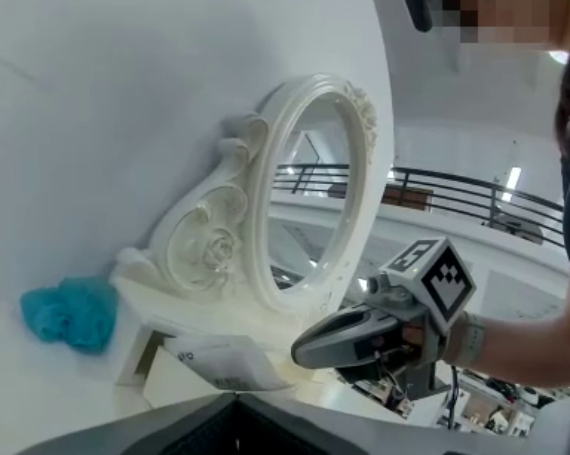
Determine whether pixel x=172, y=147 is positioned farther from the camera than the drawer at pixel x=146, y=353. (Y/N)
=> Y
What's the as-the-crow-flies distance from the drawer at pixel x=146, y=353 to pixel x=410, y=214?
=> roughly 3.299 meters
Depth reading at the white box at pixel x=227, y=359?
=> roughly 0.157 meters
Is pixel x=410, y=214 nearer the camera than pixel x=190, y=252 is? (Y/N)
=> N
Who's closer to the camera, pixel x=346, y=405 or pixel x=293, y=214?
=> pixel x=346, y=405
